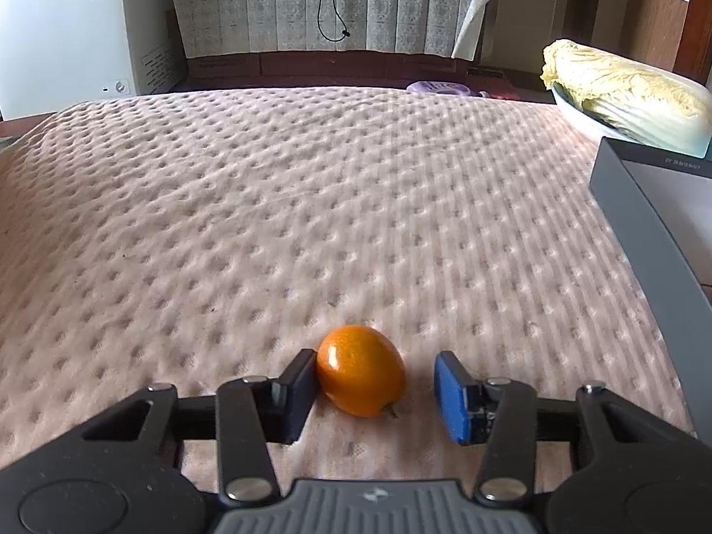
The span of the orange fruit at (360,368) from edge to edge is 3.0 cm.
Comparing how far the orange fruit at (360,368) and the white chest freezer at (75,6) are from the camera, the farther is the white chest freezer.
